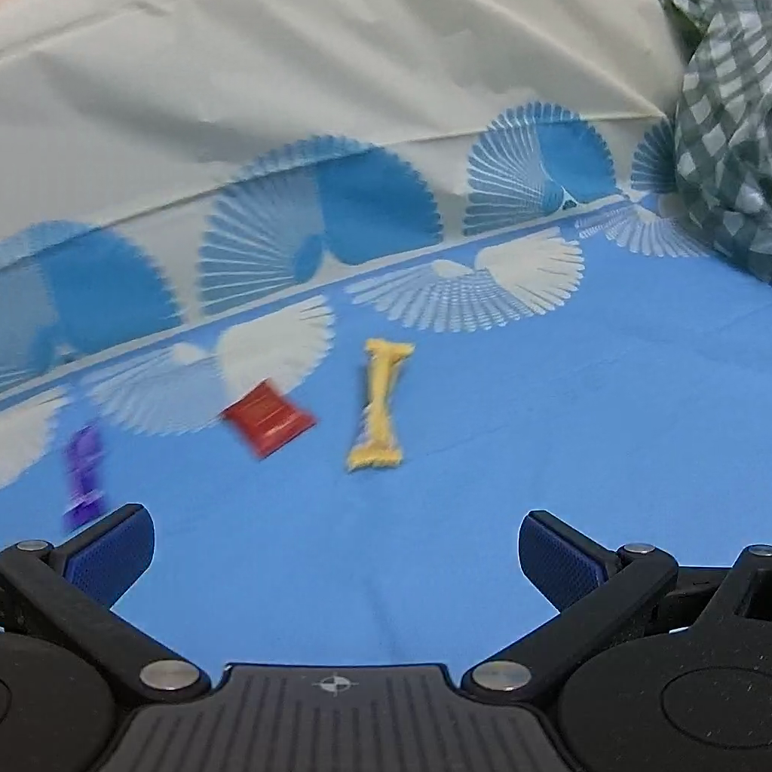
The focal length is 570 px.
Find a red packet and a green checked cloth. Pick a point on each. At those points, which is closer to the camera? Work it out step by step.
Red packet: at (264, 416), depth ≈ 46.1 cm
Green checked cloth: at (771, 124), depth ≈ 41.4 cm
Compare the depths: 41.4 < 46.1
Closer to the camera: green checked cloth
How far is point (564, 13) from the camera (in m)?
0.551
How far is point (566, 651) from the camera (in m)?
0.060
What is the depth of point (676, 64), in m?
0.611
